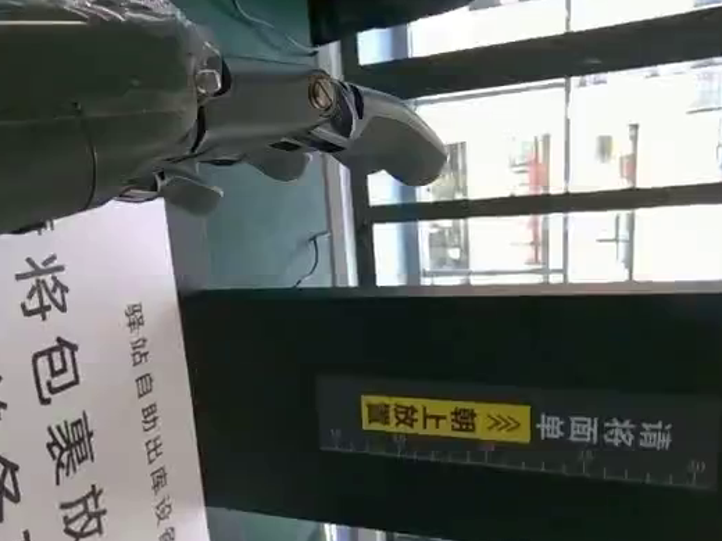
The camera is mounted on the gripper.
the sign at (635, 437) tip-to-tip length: 7 inches
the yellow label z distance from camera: 11 inches
